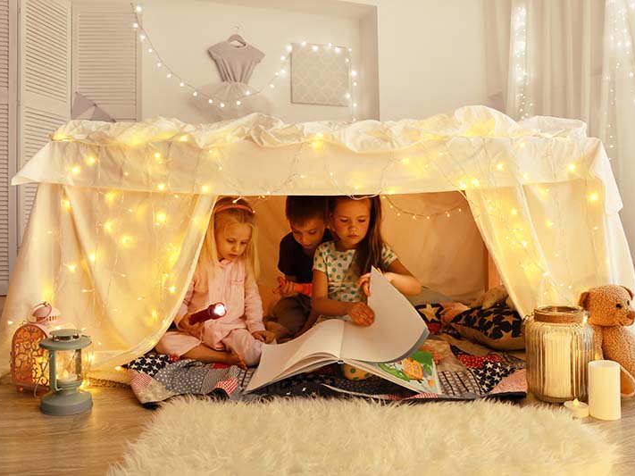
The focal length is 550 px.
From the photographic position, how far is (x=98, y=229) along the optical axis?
1538 millimetres

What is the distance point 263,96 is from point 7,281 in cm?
213

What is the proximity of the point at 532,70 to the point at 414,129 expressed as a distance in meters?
2.64

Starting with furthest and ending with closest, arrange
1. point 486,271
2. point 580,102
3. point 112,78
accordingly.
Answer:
1. point 112,78
2. point 580,102
3. point 486,271

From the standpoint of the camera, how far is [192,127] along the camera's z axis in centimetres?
151

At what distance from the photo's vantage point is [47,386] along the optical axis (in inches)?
53.8

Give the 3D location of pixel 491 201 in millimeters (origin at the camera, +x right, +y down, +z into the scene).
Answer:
(489, -103, 1565)

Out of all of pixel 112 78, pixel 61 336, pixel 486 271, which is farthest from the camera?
pixel 112 78

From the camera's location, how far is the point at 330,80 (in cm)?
427

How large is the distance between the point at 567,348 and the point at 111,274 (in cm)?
119

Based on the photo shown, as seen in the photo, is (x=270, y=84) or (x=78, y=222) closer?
(x=78, y=222)

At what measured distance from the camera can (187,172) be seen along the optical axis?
1.48 m

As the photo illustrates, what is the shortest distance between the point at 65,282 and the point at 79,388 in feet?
0.97

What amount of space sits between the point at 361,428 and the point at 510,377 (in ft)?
1.66

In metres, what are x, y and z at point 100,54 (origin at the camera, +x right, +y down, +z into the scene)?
(-1.54, -1.30, 3.90)

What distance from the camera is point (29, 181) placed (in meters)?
1.48

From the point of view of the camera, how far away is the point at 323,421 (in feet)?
3.73

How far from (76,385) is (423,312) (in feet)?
4.01

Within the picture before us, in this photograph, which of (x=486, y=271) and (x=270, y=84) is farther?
(x=270, y=84)

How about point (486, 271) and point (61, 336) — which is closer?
point (61, 336)

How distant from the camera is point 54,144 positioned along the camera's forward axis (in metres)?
1.53

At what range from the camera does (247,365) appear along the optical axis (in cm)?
155

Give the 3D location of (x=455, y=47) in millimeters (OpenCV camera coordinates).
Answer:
(1077, -1490, 4357)
